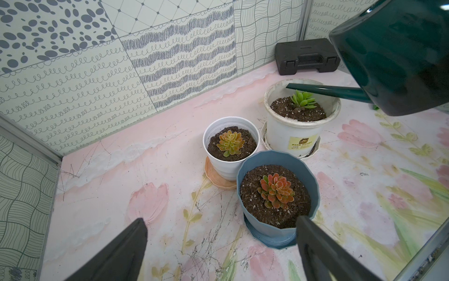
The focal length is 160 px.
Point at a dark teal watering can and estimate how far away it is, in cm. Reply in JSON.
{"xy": [392, 43], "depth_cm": 20.3}
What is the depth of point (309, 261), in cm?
8.3
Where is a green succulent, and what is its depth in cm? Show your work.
Pixel: (303, 100)
Opposite edges: (290, 97), (316, 101)
Size in pixels = √((316 − 290)² + (101 − 97)²) = 26 px
True size ≈ 6.8 cm
Depth = focal length × true size ÷ size in pixels = 160 × 6.8 ÷ 26 = 41.8 cm
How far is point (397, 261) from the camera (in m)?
0.284
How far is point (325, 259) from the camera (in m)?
0.071
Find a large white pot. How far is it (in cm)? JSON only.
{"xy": [292, 136], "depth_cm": 37.1}
